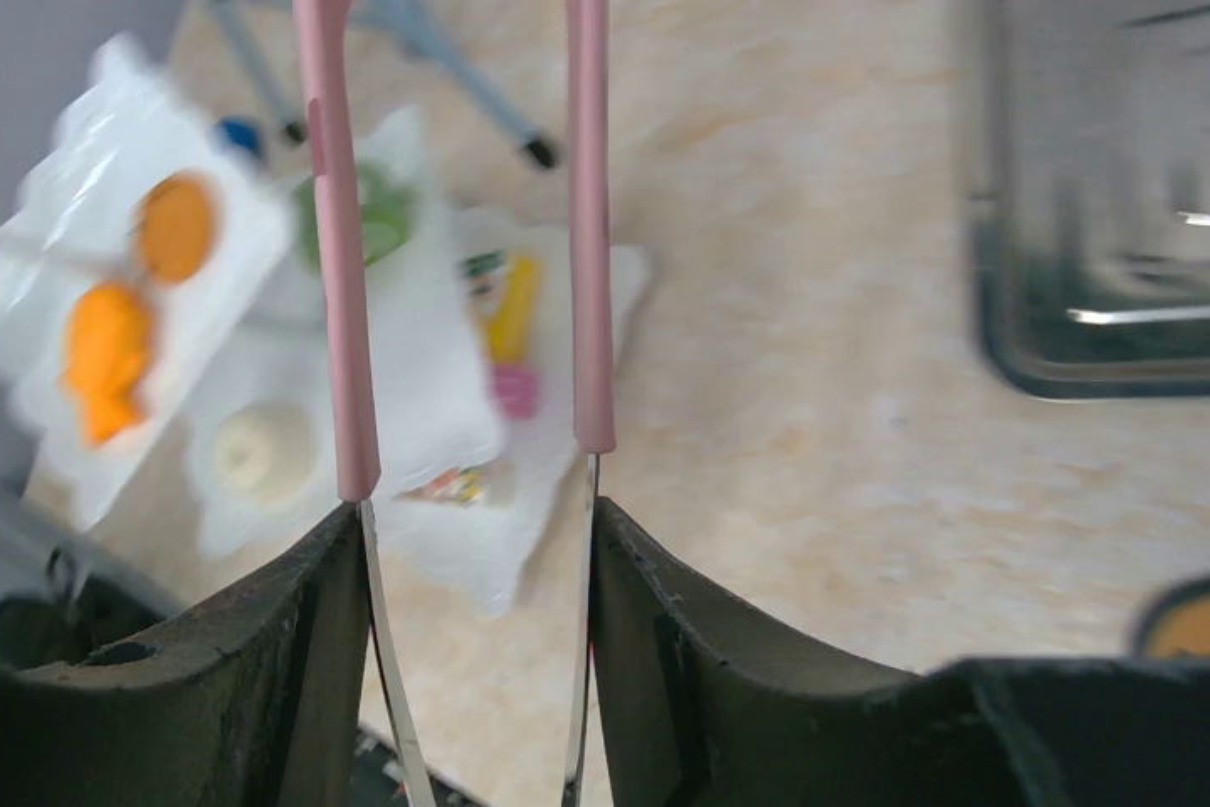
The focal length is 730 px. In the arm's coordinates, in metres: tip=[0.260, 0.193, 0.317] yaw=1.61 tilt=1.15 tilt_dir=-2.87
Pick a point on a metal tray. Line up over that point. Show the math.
Metal tray: pixel (1083, 337)
Where the gripper would land: (733, 553)
Offset right in the picture ~ 0.175 m
Offset up in the picture ~ 0.102 m
Picture right, in the arm's axes = (cos(yaw), sin(yaw)) = (cos(1.61), sin(1.61)) = (-0.039, 0.999)
Picture up, in the arm's axes = (-sin(yaw), cos(yaw)) = (-0.999, -0.039)
Move = offset right * picture right + offset up * picture up = 0.175 * (-0.039, 0.999) + 0.102 * (-0.999, -0.039) = (-0.109, 0.171) m
Goal = tip + move = (0.260, 0.193) + (-0.109, 0.171) = (0.151, 0.364) m
Length of the move = sqrt((-0.109)**2 + 0.171**2) = 0.203 m
Lined up before the move (within 0.02 m)? 0.203 >= 0.02, so no
